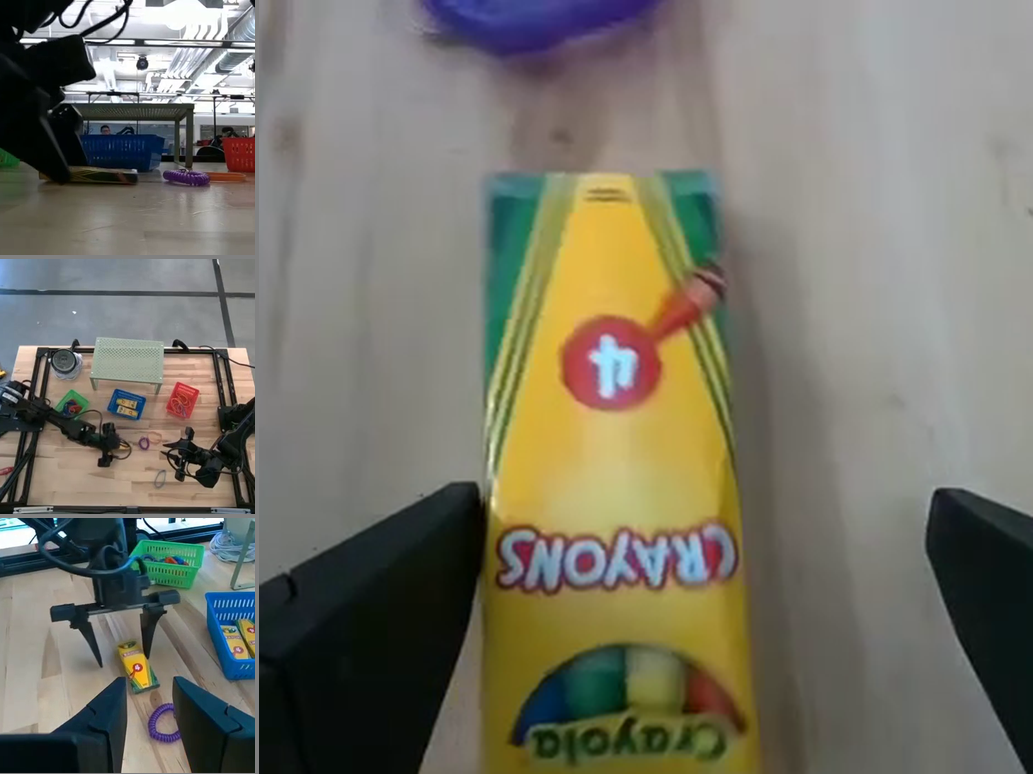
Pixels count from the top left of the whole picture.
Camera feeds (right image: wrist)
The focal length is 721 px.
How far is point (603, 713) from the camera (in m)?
0.088
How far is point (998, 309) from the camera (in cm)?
12.4
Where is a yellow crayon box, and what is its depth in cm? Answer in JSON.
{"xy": [617, 444], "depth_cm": 10.0}
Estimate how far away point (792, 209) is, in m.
0.129
